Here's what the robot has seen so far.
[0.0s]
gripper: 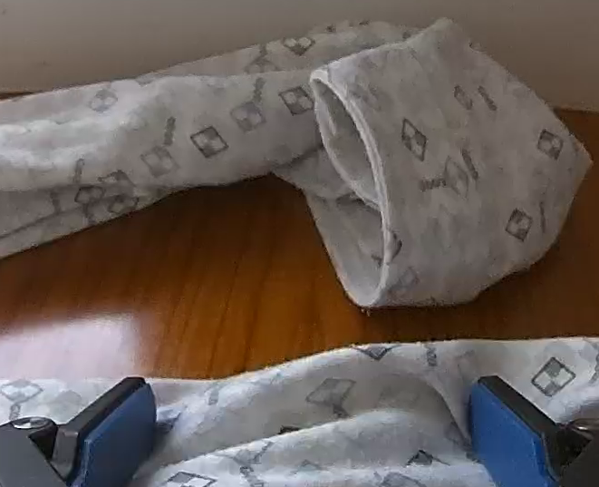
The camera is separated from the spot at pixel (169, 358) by 0.170 metres.
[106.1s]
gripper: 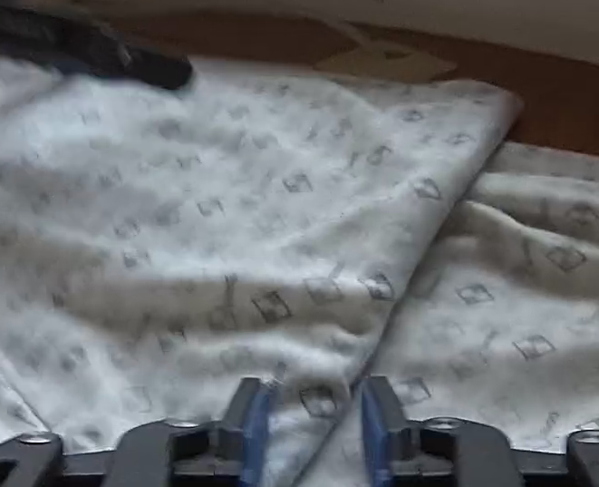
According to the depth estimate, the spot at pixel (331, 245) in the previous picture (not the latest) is 0.199 metres from the camera.
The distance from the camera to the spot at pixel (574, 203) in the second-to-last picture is 0.228 metres.
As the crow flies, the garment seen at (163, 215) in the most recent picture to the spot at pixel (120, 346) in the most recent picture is 0.063 metres.
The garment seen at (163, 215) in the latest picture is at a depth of 0.242 metres.
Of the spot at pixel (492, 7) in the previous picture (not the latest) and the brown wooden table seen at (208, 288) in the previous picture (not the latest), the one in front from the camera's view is the brown wooden table seen at (208, 288) in the previous picture (not the latest).
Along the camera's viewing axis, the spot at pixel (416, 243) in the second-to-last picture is 0.168 metres out.
